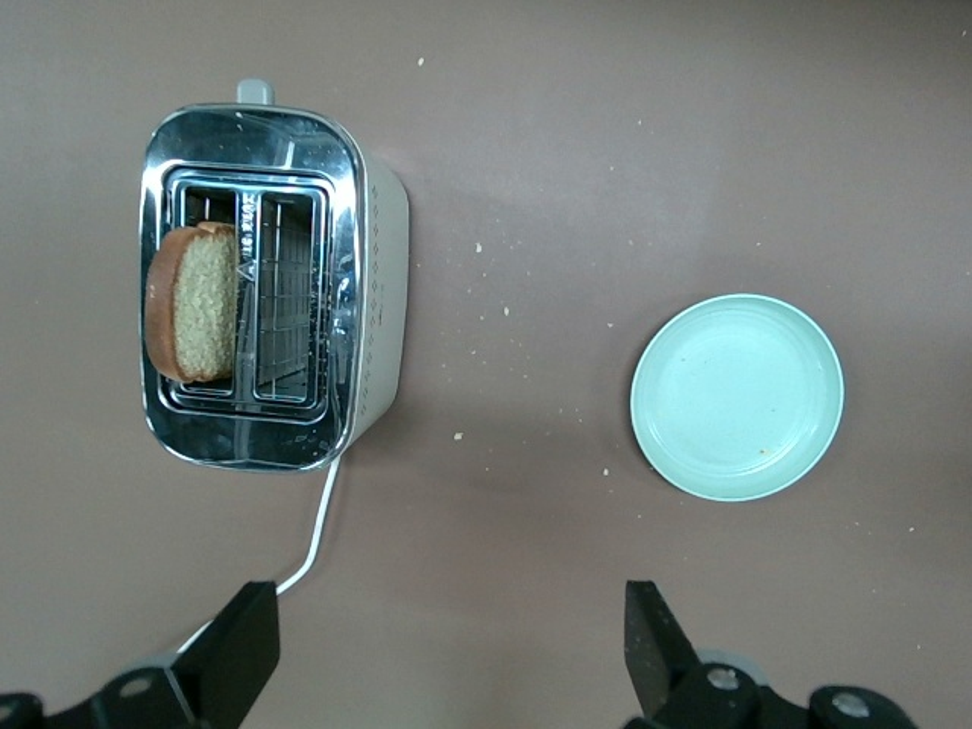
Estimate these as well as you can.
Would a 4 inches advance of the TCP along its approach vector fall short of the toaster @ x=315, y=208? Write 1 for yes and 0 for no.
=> 1
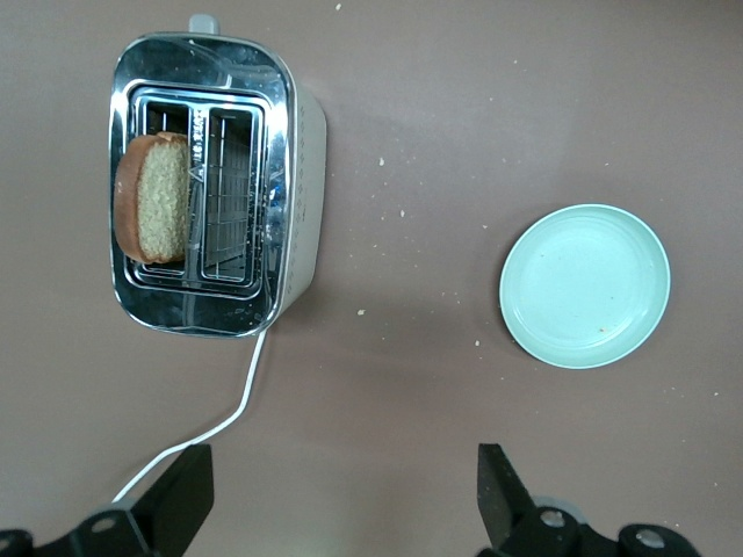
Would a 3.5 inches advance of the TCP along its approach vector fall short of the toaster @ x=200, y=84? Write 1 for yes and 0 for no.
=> 1
